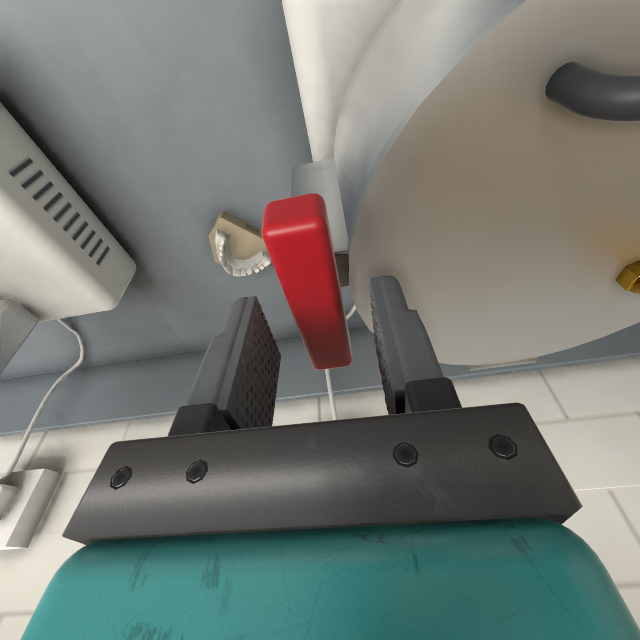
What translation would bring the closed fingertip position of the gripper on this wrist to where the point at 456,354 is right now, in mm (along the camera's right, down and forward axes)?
(88, 22, 63)

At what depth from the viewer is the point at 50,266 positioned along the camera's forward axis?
268 mm

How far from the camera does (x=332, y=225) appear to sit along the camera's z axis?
0.522ft

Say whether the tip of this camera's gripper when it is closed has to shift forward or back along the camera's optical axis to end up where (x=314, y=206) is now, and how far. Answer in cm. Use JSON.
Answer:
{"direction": "back", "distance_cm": 3.4}

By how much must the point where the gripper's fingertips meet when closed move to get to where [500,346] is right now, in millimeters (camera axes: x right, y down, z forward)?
(114, 16, 59)

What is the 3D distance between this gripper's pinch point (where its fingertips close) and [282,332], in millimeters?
367

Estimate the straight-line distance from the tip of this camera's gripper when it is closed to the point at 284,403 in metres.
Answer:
0.338

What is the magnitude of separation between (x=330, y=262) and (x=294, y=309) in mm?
27

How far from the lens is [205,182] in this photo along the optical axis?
0.990ft

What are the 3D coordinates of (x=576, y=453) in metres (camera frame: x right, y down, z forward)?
(0.287, 0.150, 0.337)

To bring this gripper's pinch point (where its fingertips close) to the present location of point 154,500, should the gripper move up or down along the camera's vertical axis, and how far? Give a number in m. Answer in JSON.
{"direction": "down", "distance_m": 0.036}

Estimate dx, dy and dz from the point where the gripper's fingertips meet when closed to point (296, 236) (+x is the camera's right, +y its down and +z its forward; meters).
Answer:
(-0.008, -0.027, -0.035)

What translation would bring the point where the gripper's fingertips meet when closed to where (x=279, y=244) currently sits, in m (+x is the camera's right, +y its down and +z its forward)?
(-0.013, -0.025, -0.033)

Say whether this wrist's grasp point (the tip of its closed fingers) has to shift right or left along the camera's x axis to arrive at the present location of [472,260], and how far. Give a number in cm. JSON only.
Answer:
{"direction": "right", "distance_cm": 6.8}

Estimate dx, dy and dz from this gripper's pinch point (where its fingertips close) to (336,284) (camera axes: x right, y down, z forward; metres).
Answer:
(0.006, -0.014, -0.016)

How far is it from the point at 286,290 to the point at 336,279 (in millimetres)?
19

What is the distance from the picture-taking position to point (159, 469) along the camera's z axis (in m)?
0.066

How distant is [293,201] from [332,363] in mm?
83

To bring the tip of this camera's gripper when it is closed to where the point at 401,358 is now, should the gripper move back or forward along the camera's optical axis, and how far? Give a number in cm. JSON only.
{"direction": "back", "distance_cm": 4.8}

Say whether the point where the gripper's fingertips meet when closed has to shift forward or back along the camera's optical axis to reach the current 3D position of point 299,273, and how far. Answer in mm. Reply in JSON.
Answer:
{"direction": "back", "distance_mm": 24}
